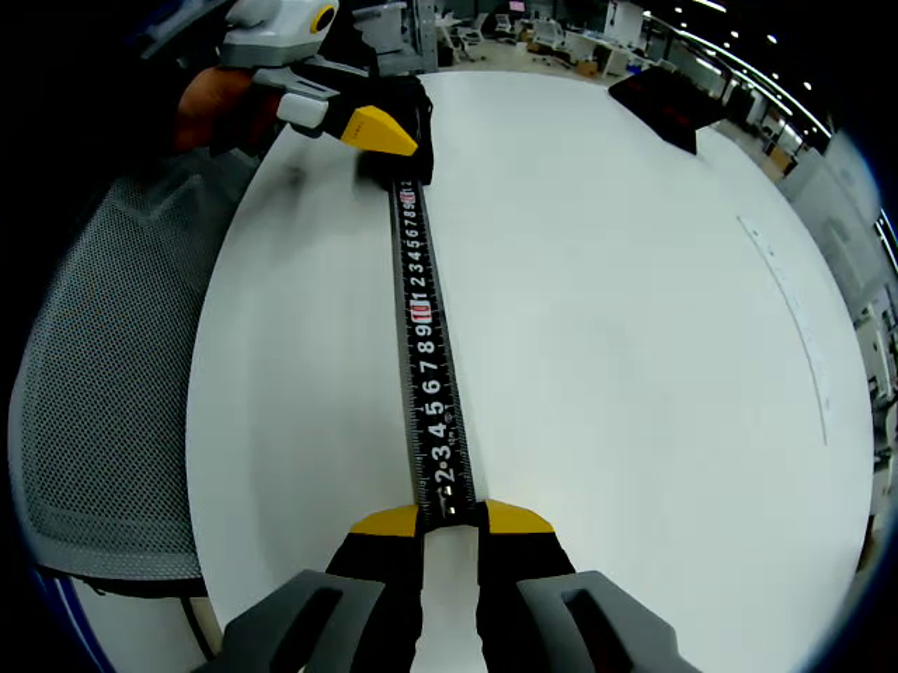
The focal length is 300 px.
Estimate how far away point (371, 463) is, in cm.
13.2
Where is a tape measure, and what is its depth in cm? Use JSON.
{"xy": [435, 421], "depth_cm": 12.3}
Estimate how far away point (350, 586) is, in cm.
5.2
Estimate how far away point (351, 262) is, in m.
0.17
